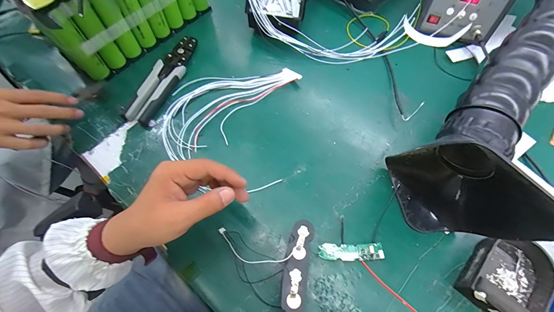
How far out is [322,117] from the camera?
43.9cm

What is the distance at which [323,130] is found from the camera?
1.405ft

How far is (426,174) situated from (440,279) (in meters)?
0.13

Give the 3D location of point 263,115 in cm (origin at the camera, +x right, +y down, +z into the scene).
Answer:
(-2.3, -6.6, 43.8)

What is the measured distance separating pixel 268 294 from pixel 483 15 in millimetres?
574

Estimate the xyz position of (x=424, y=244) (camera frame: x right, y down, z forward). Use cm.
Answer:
(19.2, 11.5, 34.9)

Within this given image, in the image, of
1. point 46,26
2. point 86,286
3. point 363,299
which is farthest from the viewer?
point 46,26

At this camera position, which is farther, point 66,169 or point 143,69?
point 66,169

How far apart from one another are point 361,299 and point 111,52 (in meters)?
0.53

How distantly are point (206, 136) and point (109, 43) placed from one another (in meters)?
0.22

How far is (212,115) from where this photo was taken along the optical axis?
434mm

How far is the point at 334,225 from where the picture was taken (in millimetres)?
360

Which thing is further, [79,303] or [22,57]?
[22,57]

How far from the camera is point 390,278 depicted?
1.085ft

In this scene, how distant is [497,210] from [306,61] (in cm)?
35.5

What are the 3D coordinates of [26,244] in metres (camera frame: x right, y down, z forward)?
(-0.290, 0.102, 0.310)

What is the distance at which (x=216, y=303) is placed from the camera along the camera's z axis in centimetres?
32.2

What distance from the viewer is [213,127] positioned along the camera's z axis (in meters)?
0.42

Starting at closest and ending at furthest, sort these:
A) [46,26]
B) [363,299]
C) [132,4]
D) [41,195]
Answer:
[363,299], [46,26], [132,4], [41,195]

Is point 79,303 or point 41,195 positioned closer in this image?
point 79,303

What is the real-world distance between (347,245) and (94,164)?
384 millimetres

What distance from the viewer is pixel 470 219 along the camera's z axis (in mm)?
336

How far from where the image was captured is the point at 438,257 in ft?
1.12
